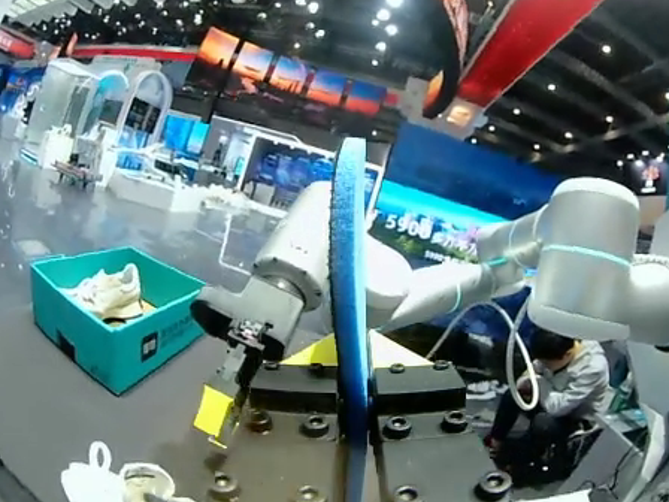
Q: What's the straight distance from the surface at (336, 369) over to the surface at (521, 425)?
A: About 1.93 m apart.
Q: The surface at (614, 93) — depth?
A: It's 3.61 m away.
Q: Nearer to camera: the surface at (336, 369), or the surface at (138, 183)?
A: The surface at (336, 369), it seems.
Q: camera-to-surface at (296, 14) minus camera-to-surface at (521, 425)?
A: Just about 3.59 m.
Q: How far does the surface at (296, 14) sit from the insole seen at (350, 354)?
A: They're about 6.81 m apart.
